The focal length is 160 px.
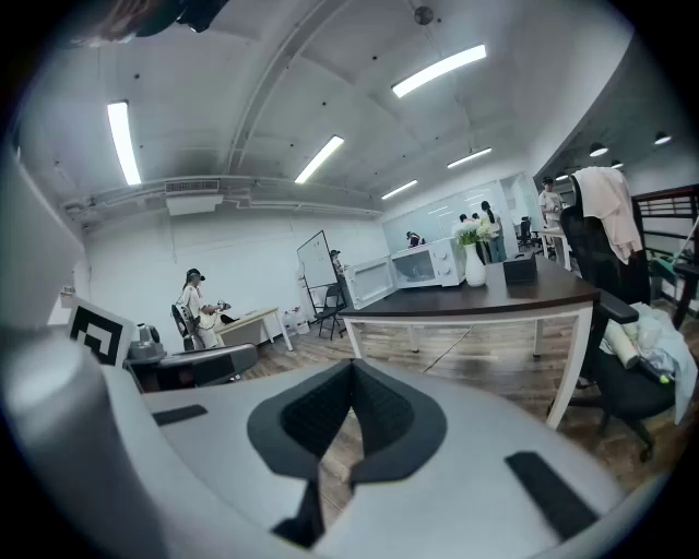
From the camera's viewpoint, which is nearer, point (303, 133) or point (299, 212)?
point (303, 133)

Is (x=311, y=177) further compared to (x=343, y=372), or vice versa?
(x=311, y=177)

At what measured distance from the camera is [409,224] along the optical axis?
18.665 ft

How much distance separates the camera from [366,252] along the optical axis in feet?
18.307

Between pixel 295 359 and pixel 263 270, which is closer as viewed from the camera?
pixel 295 359

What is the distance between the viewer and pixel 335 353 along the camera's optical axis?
208.3 centimetres

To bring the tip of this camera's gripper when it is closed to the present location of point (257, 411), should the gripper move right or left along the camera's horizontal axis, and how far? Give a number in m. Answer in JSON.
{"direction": "left", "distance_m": 0.031}

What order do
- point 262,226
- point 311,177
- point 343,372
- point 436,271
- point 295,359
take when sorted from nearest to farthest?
point 343,372 < point 436,271 < point 295,359 < point 262,226 < point 311,177

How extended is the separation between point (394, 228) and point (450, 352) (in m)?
5.456

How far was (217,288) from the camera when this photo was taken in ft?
8.588

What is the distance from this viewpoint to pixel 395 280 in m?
1.112

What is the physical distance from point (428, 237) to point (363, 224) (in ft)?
7.650

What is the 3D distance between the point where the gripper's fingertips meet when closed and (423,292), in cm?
88.8

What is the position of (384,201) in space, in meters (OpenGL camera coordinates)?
(1.272, 3.088, -6.130)

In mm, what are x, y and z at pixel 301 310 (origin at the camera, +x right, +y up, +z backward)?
(-1172, -726, -3673)

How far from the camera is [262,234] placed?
3.385m

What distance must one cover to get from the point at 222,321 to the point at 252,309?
2.769 feet

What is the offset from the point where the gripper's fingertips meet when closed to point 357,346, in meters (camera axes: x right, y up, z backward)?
(0.039, -0.394, -0.939)

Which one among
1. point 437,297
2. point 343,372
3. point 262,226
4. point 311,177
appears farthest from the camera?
point 311,177

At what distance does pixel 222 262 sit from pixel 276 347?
1.976m

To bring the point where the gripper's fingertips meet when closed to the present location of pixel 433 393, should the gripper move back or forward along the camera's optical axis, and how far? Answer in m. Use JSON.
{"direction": "back", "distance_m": 0.044}

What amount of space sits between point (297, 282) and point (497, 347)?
3.726m

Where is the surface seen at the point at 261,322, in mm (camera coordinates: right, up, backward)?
(-1860, -886, -3058)

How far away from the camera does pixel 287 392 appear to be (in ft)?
0.214

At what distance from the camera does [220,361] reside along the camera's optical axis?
0.099m

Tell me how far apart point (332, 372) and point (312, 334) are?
321.4 centimetres

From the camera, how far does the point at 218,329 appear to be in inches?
74.83
